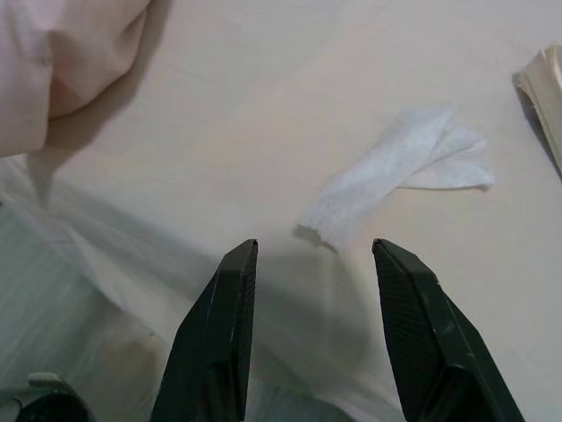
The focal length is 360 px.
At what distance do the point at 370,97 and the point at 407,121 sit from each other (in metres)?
0.028

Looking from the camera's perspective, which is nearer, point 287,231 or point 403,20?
point 287,231

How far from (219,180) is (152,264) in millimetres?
92

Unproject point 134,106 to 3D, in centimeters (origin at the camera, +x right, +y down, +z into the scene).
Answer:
(-10.0, -7.1, 24.7)

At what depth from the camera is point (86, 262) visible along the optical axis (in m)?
0.330

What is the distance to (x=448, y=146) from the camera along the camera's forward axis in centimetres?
19.7

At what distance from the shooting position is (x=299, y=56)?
24.3 cm

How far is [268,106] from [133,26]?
120 mm

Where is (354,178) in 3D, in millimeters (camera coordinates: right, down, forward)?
(40, -17, 198)

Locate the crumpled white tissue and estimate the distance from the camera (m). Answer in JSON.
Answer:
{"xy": [395, 172], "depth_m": 0.195}

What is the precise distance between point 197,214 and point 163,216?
0.023 m

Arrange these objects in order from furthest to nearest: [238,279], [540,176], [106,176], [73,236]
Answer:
1. [73,236]
2. [106,176]
3. [540,176]
4. [238,279]

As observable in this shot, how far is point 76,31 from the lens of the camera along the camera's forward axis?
0.191 meters

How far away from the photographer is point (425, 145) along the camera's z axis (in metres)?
0.199

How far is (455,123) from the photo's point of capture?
8.00 inches

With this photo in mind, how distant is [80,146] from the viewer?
0.792 feet

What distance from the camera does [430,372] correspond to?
2.79 inches

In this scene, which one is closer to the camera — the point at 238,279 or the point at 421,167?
the point at 238,279
